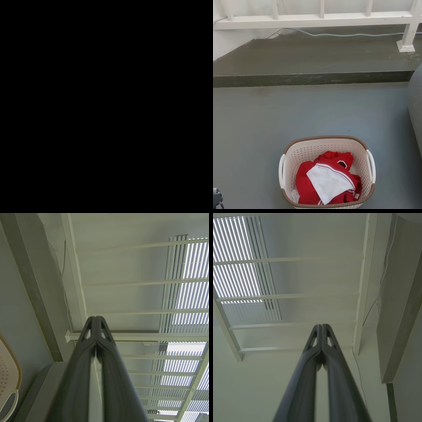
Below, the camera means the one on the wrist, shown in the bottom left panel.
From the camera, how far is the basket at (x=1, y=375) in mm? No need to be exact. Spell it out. Four hundred fifty-two millimetres.
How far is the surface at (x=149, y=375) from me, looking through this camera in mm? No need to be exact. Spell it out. One thousand two hundred twenty-four millimetres.
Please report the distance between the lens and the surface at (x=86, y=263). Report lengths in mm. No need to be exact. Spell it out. Nine hundred twenty-three millimetres.
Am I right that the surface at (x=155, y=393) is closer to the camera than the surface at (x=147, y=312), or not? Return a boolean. False
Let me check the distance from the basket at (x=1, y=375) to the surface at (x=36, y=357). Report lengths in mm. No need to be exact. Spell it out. Three hundred twenty-eight millimetres.
